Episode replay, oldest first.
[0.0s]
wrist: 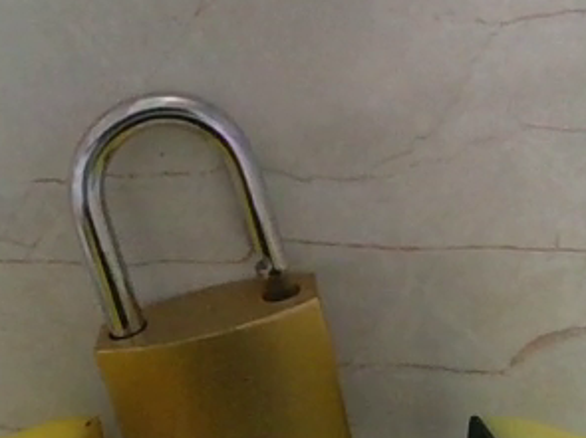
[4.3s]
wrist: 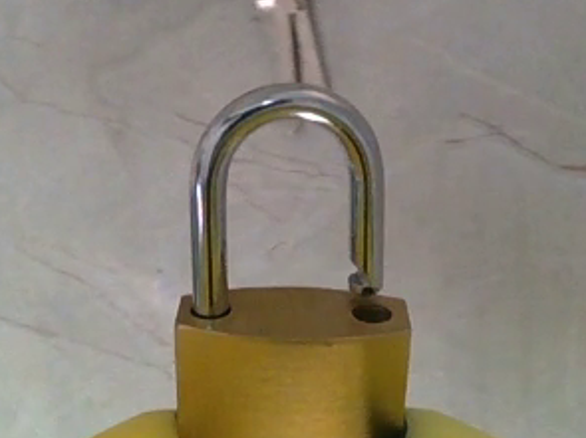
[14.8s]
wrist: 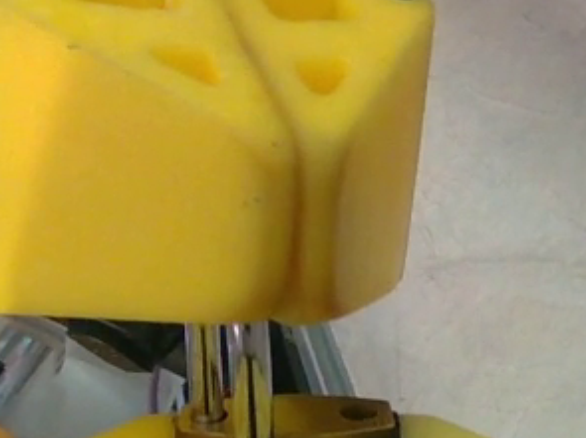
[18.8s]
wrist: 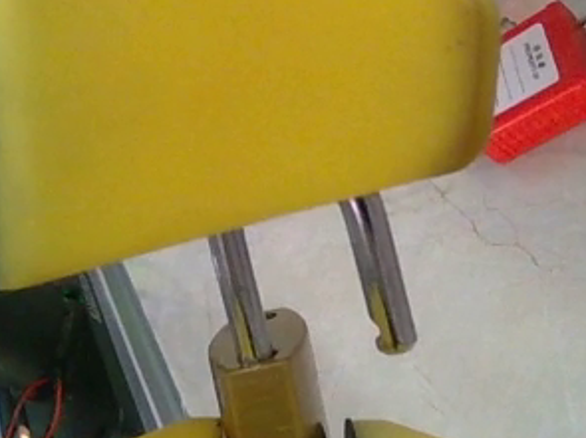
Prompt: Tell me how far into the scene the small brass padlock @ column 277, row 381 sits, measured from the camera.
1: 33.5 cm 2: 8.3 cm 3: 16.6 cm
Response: 2

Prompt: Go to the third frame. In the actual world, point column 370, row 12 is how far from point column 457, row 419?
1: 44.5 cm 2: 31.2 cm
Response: 2

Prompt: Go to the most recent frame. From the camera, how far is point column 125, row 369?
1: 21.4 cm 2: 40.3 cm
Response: 2

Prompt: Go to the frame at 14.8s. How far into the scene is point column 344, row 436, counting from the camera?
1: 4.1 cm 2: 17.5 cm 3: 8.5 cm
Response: 3

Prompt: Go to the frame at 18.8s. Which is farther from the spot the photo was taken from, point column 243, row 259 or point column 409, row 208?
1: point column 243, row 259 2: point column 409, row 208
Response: 2

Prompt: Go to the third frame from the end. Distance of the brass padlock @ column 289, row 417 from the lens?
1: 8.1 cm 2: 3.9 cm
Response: 1

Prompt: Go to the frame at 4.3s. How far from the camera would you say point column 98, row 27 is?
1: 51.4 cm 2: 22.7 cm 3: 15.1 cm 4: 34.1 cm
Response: 3

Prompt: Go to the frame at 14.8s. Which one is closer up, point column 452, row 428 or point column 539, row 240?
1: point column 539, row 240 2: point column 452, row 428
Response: 2

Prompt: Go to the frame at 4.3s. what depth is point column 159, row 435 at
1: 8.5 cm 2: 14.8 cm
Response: 1

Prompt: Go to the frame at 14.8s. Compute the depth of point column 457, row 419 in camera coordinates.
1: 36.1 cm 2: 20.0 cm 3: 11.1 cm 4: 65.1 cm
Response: 1

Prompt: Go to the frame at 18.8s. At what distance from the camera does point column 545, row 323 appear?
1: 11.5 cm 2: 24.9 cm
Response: 2

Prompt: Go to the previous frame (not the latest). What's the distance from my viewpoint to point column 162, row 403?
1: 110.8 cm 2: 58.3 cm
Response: 2

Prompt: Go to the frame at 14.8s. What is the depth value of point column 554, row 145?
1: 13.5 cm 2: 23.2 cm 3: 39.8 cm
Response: 3

